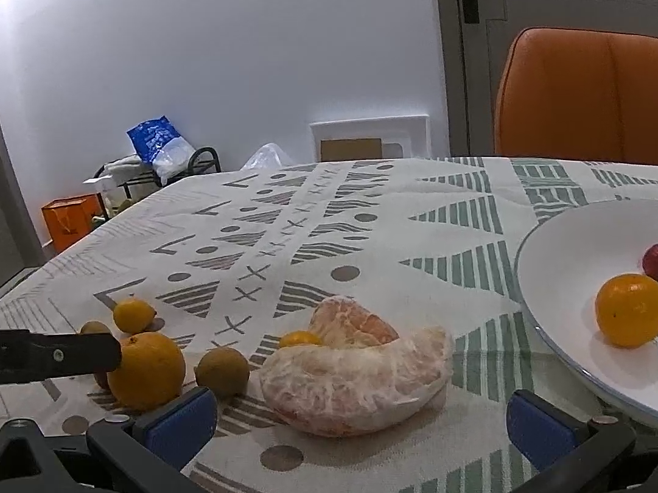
**length the peeled pomelo segment please**
8.2 cm.

**Pick the nearer of the matt woven cloth and the chair.**
The matt woven cloth.

**What distance separates the peeled pomelo segment from the camera?**
19.1 cm.

